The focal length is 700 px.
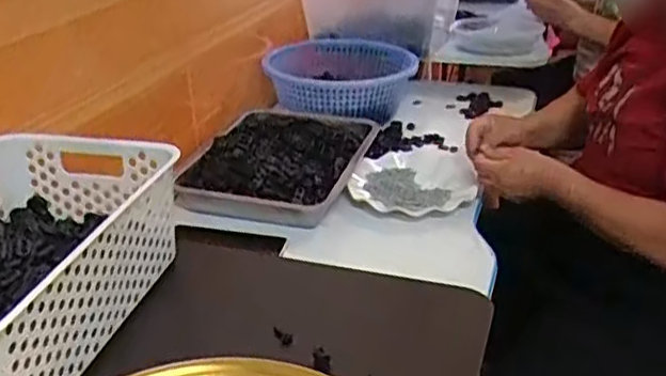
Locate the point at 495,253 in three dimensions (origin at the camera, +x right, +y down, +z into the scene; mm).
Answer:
(208, 84, 895)

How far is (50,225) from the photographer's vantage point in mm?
688

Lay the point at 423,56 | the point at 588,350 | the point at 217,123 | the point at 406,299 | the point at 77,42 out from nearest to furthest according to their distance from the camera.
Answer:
the point at 406,299 → the point at 588,350 → the point at 217,123 → the point at 77,42 → the point at 423,56

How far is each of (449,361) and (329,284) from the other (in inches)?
5.41

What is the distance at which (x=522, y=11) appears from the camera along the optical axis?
1688 millimetres

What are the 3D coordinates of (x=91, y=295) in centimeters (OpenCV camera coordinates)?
(-18.5, 8.2, 53.6)

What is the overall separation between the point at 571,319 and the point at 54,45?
1.019 metres

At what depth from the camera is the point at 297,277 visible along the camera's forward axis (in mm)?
702

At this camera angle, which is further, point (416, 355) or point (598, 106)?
point (598, 106)

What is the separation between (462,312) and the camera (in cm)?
64.3

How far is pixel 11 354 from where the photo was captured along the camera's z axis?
17.67 inches

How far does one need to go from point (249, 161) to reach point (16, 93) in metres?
0.635

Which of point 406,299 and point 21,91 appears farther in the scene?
point 21,91

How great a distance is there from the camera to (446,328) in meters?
0.661

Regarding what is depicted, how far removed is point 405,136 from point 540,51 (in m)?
0.411

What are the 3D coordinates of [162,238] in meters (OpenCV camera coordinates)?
(-0.158, 0.047, 0.652)

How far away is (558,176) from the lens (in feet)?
2.945

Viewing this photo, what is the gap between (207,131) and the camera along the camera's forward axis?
1.120 m

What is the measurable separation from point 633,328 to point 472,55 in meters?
0.732

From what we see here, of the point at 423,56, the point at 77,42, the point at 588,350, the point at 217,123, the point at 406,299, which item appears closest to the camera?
the point at 406,299

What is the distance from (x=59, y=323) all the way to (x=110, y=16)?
0.866 meters

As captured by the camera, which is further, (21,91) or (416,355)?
(21,91)

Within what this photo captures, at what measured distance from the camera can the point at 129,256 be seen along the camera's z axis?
593 millimetres
